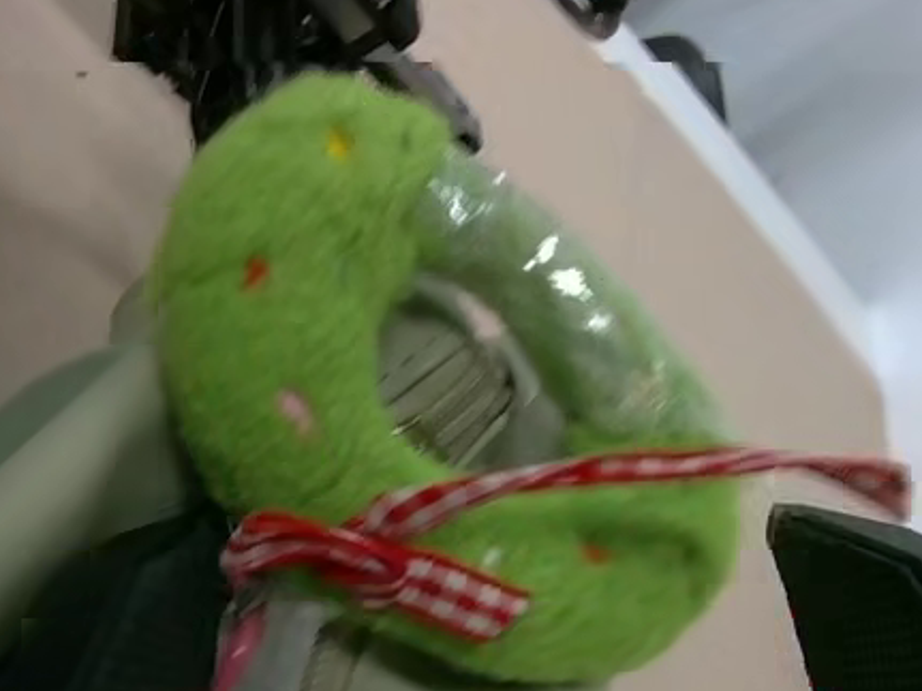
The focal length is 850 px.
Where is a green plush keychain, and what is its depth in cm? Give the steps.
Pixel: (334, 191)
Edge pixels: (175, 201), (670, 643)
Apparent size = sqrt((670 - 175)^2 + (643 - 201)^2) = 664 px
Physical size ≈ 8.0 cm
Distance = focal length * physical size / apparent size = 850 * 8.0 / 664 = 10.2 cm
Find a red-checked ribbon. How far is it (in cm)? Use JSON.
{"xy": [362, 555], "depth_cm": 9.3}
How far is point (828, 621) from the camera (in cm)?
8.9
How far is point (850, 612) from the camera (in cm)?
8.4
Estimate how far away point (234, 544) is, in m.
0.092
